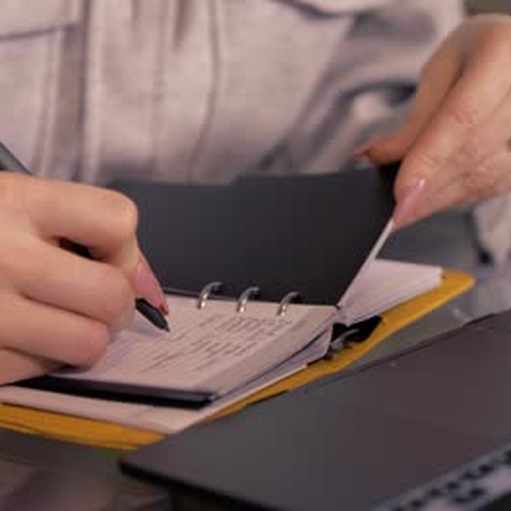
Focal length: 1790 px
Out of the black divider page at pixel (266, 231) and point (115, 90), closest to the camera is the black divider page at pixel (266, 231).
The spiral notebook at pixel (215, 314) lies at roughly 0.697 metres from the camera.
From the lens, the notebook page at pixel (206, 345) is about 0.655 metres away.
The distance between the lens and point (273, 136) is 0.973 metres.
